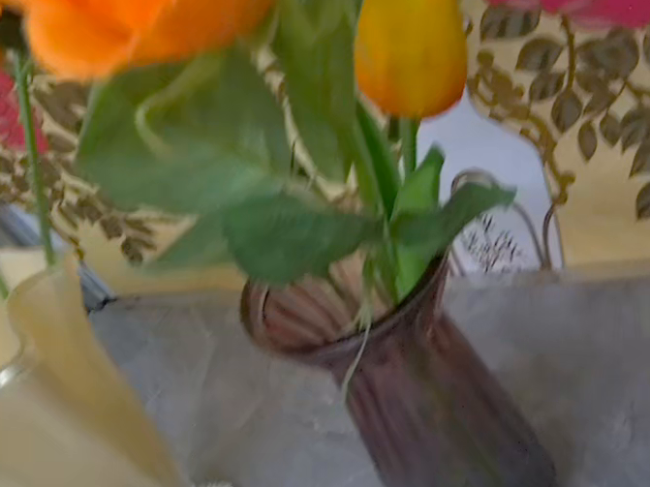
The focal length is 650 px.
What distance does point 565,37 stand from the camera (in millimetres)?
434

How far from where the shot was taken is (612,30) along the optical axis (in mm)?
419

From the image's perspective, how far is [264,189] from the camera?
0.566ft

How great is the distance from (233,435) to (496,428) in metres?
0.29

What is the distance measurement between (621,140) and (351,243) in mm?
346

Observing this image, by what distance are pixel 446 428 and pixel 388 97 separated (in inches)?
6.51

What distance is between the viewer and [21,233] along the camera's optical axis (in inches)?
32.37

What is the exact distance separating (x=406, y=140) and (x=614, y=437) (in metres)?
0.28

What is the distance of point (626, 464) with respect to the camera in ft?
1.24

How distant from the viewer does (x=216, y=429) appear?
0.58m

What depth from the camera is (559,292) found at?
0.51 m

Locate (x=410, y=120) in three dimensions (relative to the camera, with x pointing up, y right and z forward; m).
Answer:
(0.035, 0.029, 0.210)

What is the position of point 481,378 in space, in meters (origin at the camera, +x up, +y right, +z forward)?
(-0.065, 0.082, 0.325)

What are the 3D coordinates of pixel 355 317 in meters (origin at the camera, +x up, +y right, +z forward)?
(-0.029, 0.015, 0.273)

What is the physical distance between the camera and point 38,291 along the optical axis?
37.5cm

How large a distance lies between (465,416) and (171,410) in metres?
0.39

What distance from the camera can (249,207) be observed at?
0.17m
